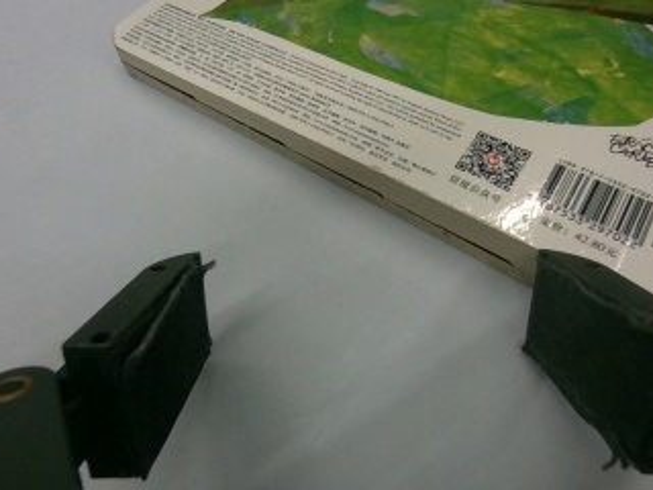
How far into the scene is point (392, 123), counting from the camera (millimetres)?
123 millimetres
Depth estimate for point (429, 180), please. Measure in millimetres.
113 millimetres
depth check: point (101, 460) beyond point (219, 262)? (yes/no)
no
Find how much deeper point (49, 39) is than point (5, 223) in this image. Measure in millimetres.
39 millimetres
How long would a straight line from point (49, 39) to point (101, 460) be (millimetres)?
169 millimetres
